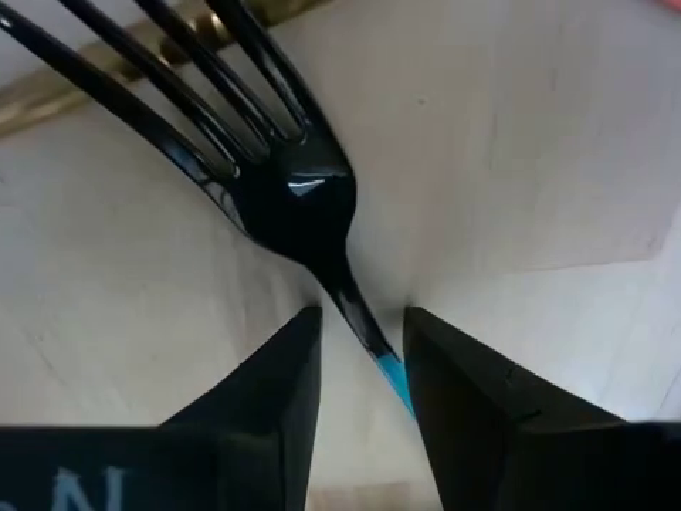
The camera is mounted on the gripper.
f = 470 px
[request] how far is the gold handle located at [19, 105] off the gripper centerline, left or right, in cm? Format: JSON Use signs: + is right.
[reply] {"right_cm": -5.9}
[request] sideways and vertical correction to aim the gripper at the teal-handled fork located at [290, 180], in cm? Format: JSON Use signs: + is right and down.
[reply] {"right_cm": -1.7, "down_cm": -3.9}
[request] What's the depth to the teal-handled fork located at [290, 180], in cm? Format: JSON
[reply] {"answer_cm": 8.2}
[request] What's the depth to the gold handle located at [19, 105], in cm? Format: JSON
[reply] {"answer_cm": 7.2}
